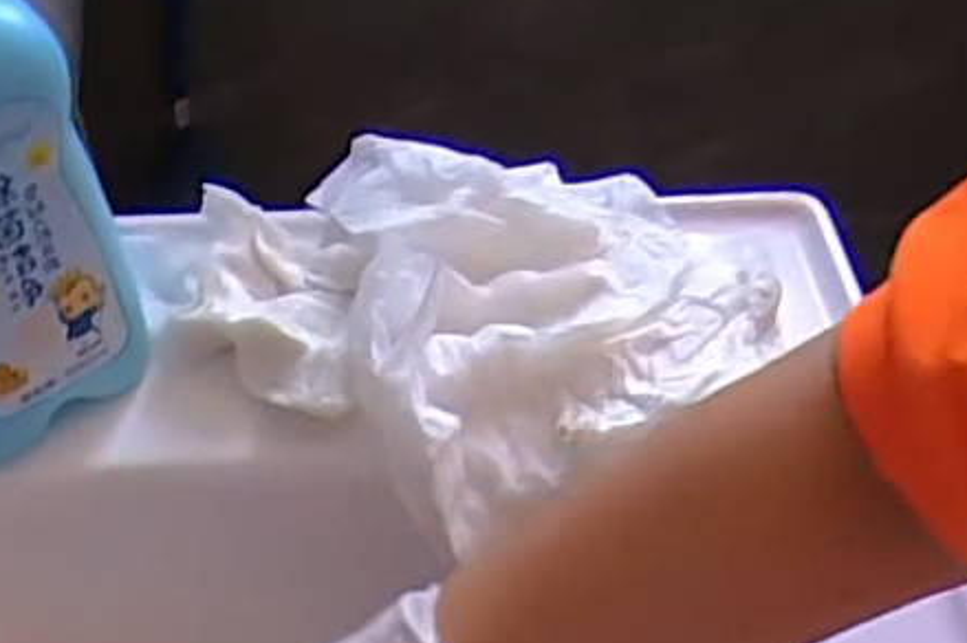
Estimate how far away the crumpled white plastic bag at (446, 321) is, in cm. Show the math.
Opposite edges: (183, 317), (779, 317)
True size ≈ 21.7 cm
Size in the image = 779 - 183 = 596 px
Focal length ≈ 1260 px
Distance from the camera = focal length × true size / size in the image = 1260 × 21.7 / 596 = 45.9 cm
